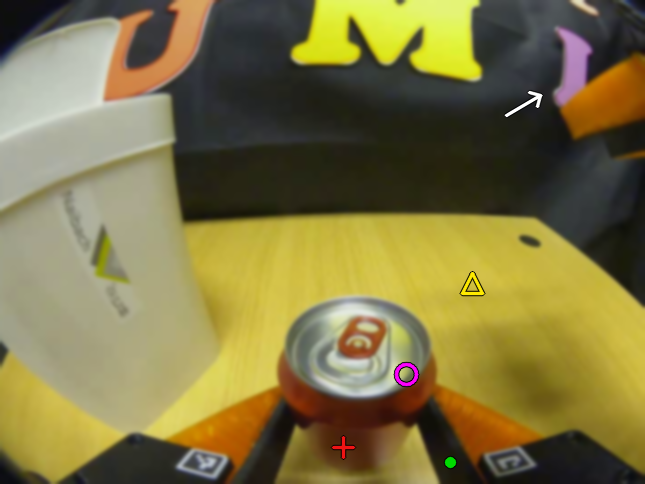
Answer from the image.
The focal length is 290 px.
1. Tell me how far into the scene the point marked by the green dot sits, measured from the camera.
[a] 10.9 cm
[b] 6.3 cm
[b]
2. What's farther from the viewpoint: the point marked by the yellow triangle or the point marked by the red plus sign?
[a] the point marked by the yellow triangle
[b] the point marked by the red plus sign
[a]
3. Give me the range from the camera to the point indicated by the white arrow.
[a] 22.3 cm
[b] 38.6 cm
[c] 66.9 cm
[b]
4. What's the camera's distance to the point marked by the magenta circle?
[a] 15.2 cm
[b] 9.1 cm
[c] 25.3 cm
[b]
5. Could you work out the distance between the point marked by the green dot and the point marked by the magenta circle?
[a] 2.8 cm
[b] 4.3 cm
[b]
